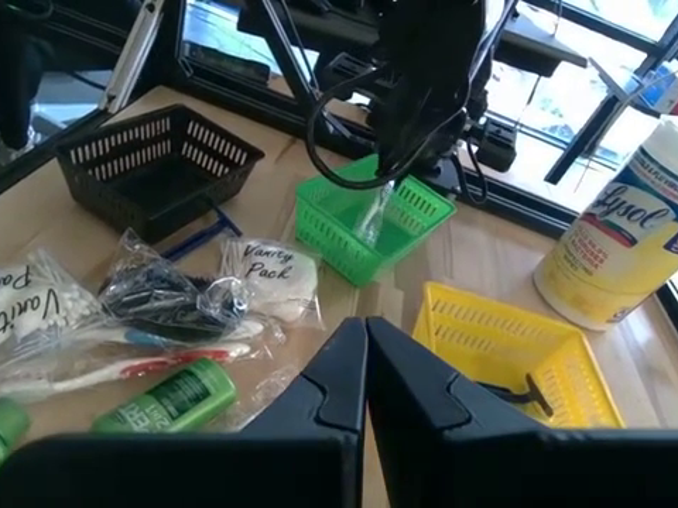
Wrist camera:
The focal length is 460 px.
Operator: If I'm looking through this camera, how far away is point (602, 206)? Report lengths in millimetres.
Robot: 461 millimetres
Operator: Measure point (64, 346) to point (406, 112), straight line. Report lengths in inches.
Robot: 11.1 inches
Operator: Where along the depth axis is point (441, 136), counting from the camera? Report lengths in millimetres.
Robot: 366 millimetres
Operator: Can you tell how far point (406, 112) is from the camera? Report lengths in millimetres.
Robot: 347 millimetres
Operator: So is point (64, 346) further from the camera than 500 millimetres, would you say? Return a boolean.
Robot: False
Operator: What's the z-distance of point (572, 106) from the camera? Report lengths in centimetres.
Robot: 291.1 centimetres
